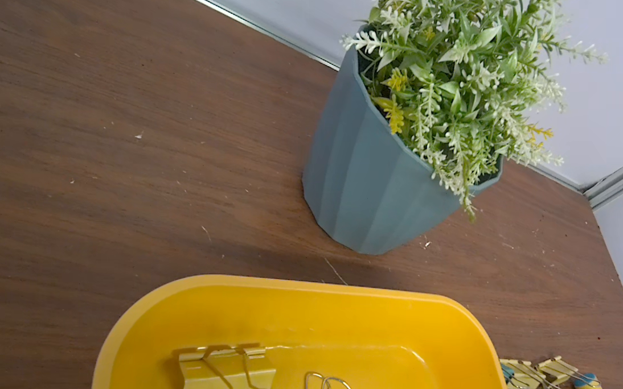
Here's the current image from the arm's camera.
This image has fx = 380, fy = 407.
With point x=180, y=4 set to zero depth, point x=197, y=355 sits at -18 cm.
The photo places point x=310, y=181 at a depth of 33 cm.
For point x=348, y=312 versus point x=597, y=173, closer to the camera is point x=348, y=312.
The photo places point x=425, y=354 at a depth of 30 cm.
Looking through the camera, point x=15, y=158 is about 27 cm away.
